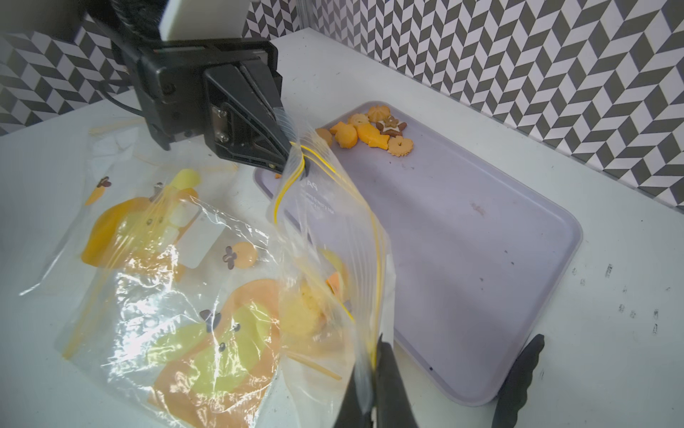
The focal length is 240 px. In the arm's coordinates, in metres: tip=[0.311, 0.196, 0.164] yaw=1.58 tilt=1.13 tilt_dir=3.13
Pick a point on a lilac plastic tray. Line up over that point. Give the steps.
Lilac plastic tray: at (485, 243)
Spot straight below the gripper: (353, 356)
Offset right in the image ≈ 0.174 m
Offset up in the image ≈ 0.148 m
Image right, in the arm's axes = (cos(yaw), sin(yaw)) = (cos(1.58), sin(1.58)) = (-0.009, 1.000)
Image up, in the arm's axes = (-sin(yaw), cos(yaw)) = (-1.000, -0.009)
Move = offset right * image right + offset up * image up = 0.174 * (-0.009, 1.000) + 0.148 * (-1.000, -0.009) = (-0.150, 0.173) m
New position = tip + move = (0.311, 0.196) + (-0.150, 0.173) = (0.161, 0.369) m
Length of the move = sqrt((-0.150)^2 + 0.173^2) = 0.229 m
Lined up before the move (within 0.02 m)? 0.229 >= 0.02, so no
